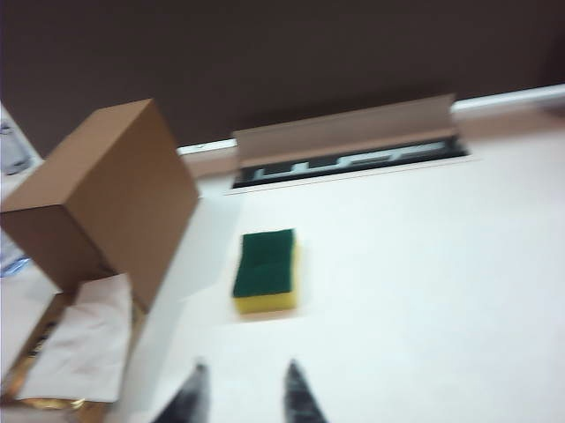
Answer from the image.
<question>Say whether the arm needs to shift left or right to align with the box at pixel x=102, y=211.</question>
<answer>Left.</answer>
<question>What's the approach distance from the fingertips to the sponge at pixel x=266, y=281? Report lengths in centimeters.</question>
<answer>Approximately 27.4 centimeters.</answer>
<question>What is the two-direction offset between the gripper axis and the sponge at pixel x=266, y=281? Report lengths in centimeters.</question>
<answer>Left: 2.1 centimeters; down: 21.8 centimeters.</answer>
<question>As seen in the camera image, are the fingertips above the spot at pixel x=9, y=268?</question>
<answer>No.</answer>
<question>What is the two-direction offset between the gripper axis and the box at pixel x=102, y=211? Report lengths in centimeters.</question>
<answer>Left: 19.4 centimeters; down: 14.3 centimeters.</answer>
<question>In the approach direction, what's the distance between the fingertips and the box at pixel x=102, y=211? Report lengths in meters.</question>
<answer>Approximately 0.299 meters.</answer>
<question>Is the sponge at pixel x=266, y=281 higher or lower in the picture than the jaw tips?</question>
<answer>Higher.</answer>
